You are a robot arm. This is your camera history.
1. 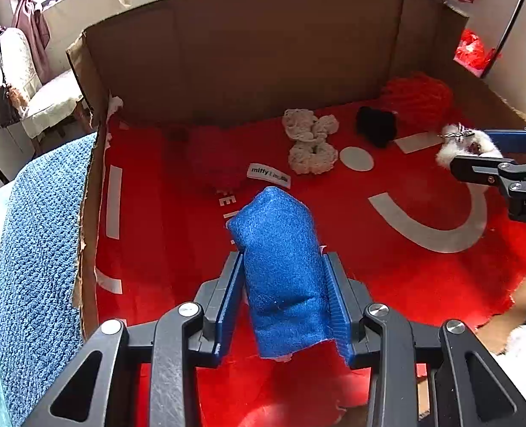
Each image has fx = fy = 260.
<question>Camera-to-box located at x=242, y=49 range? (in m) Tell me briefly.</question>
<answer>Somewhere near 0.180 metres.</answer>
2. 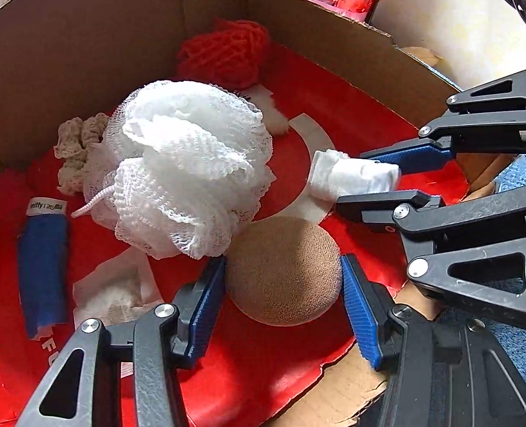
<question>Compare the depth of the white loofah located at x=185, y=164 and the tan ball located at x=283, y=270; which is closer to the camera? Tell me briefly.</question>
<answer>The white loofah, by the look of it.</answer>
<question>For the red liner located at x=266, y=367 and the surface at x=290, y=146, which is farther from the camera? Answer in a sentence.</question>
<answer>The surface at x=290, y=146 is deeper.</answer>
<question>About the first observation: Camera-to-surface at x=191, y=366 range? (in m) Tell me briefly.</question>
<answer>0.060 metres.</answer>
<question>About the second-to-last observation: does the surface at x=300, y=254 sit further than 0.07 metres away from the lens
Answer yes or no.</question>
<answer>Yes</answer>
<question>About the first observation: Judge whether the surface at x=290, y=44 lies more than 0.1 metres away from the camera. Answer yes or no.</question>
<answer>Yes</answer>
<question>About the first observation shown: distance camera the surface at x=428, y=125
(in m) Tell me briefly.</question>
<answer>Approximately 0.224 metres.</answer>
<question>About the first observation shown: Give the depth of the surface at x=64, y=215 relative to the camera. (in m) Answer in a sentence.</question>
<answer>That's 0.198 metres.</answer>
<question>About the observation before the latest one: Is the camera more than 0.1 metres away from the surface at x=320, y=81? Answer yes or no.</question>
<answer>Yes</answer>
